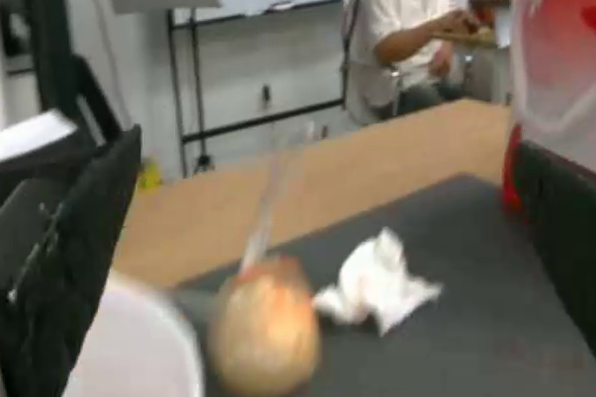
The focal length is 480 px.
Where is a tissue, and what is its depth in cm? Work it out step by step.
Pixel: (375, 286)
Edge pixels: (339, 323), (405, 265)
Size in pixels = sqrt((405 - 339)^2 + (323 - 265)^2) = 88 px
Real size: about 7.7 cm
Distance from the camera = focal length * real size / size in pixels = 480 * 7.7 / 88 = 42.0 cm
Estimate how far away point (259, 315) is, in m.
0.337
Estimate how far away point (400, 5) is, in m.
2.160
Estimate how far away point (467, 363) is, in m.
0.356
